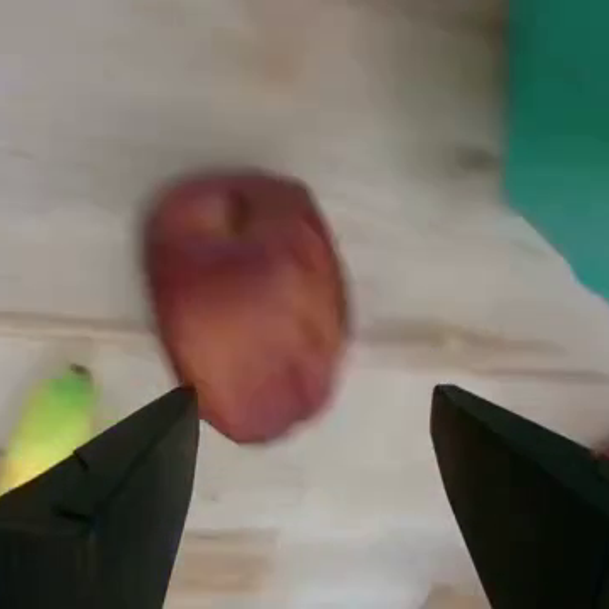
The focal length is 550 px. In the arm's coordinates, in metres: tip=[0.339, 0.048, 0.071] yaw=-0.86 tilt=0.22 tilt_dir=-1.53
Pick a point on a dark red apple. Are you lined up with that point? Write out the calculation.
Dark red apple: pixel (244, 273)
Where the gripper would land: (281, 309)
Offset right in the picture ≈ -0.009 m
Offset up in the picture ≈ 0.009 m
Picture right, in the arm's axes = (cos(yaw), sin(yaw)) = (cos(-0.86), sin(-0.86)) = (0.652, -0.758)
Picture up, in the arm's axes = (-sin(yaw), cos(yaw)) = (0.758, 0.652)
Move = offset right · picture right + offset up · picture up = -0.009 · (0.652, -0.758) + 0.009 · (0.758, 0.652) = (0.001, 0.013) m
Target = tip + move = (0.339, 0.048) + (0.001, 0.013) = (0.340, 0.061) m
Distance to move = √(0.001² + 0.013²) = 0.013 m
Lined up (within 0.02 m)? 0.013 < 0.02, so yes
